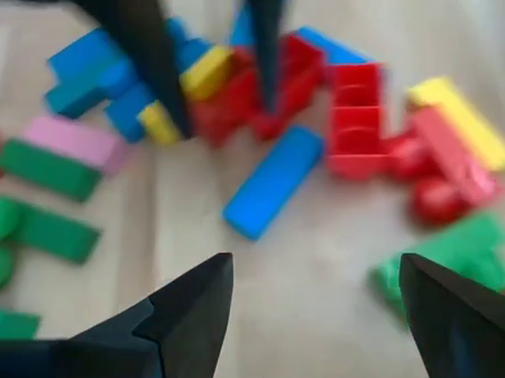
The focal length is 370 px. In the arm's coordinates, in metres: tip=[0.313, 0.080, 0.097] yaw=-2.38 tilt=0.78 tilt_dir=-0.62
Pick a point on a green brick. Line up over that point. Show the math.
Green brick: at (49, 231)
Going straight down, the gripper lands at: (334, 308)
Gap right in the picture ≈ -0.174 m
Gap up in the picture ≈ 0.047 m
Picture right, in the arm's axes = (cos(yaw), sin(yaw)) = (cos(-2.38), sin(-2.38)) = (-0.724, -0.690)
Picture up, in the arm's axes = (-sin(yaw), cos(yaw)) = (0.690, -0.724)
Move = gap right * picture right + gap up * picture up = -0.174 * (-0.724, -0.690) + 0.047 * (0.690, -0.724) = (0.158, 0.086) m
Target = tip + move = (0.313, 0.080) + (0.158, 0.086) = (0.471, 0.166) m
Length of the move = sqrt(0.158^2 + 0.086^2) = 0.180 m
Lined up to begin with (within 0.02 m)? 0.180 >= 0.02, so no
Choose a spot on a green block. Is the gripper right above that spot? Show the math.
Green block: at (57, 173)
Going straight down, the gripper lands at: (334, 308)
Gap right in the picture ≈ -0.179 m
Gap up in the picture ≈ 0.088 m
Picture right, in the arm's axes = (cos(yaw), sin(yaw)) = (cos(-2.38), sin(-2.38)) = (-0.724, -0.690)
Picture up, in the arm's axes = (-sin(yaw), cos(yaw)) = (0.690, -0.724)
Move = gap right * picture right + gap up * picture up = -0.179 * (-0.724, -0.690) + 0.088 * (0.690, -0.724) = (0.190, 0.060) m
Target = tip + move = (0.313, 0.080) + (0.190, 0.060) = (0.503, 0.140) m
Length of the move = sqrt(0.190^2 + 0.060^2) = 0.199 m
Lined up (within 0.02 m)? 0.199 >= 0.02, so no
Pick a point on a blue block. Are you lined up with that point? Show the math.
Blue block: at (269, 186)
Going straight down, the gripper lands at: (334, 308)
Gap right in the picture ≈ -0.035 m
Gap up in the picture ≈ 0.071 m
Picture right, in the arm's axes = (cos(yaw), sin(yaw)) = (cos(-2.38), sin(-2.38)) = (-0.724, -0.690)
Picture up, in the arm's axes = (-sin(yaw), cos(yaw)) = (0.690, -0.724)
Move = gap right * picture right + gap up * picture up = -0.035 * (-0.724, -0.690) + 0.071 * (0.690, -0.724) = (0.074, -0.027) m
Target = tip + move = (0.313, 0.080) + (0.074, -0.027) = (0.387, 0.053) m
Length of the move = sqrt(0.074^2 + (-0.027)^2) = 0.079 m
Lined up (within 0.02 m)? 0.079 >= 0.02, so no
